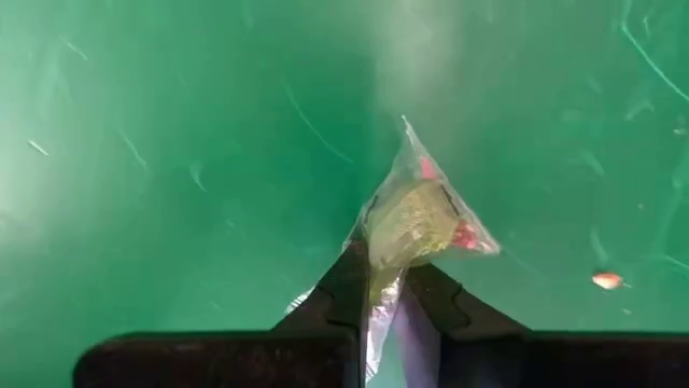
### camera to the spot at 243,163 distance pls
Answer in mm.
100

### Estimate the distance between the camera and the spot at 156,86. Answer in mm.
91

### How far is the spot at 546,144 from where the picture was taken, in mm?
103

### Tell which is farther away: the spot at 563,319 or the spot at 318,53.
spot at 563,319

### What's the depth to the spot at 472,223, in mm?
110

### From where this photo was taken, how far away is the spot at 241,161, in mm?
99

